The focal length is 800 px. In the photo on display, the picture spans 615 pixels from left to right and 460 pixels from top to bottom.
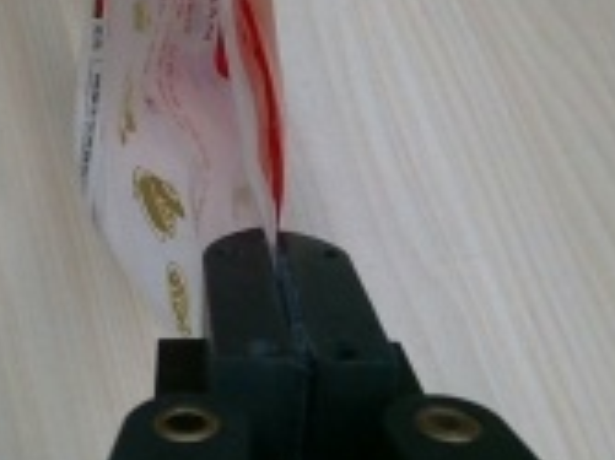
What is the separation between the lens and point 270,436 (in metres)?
0.080

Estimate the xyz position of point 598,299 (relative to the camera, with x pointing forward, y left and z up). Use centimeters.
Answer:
(33.5, -11.4, -2.8)

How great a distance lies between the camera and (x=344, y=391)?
0.079 m

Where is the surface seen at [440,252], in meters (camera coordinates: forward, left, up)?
(0.323, -0.050, -0.009)

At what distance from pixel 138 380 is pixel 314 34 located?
6.27 inches

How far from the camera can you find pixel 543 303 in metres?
0.328

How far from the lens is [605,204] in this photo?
34.9 cm

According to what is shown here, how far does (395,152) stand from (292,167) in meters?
0.043

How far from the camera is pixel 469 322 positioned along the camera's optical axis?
318mm

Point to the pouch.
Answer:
[185, 82]

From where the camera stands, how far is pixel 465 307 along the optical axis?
31.9cm

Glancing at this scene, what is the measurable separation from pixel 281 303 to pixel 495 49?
290 millimetres

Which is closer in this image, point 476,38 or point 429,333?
point 429,333

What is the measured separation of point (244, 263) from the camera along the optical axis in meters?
0.104

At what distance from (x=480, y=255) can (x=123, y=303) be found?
0.464 ft

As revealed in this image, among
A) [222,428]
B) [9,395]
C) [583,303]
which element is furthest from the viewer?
[583,303]

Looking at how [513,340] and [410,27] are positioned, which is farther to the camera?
[410,27]

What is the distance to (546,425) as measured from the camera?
0.314m
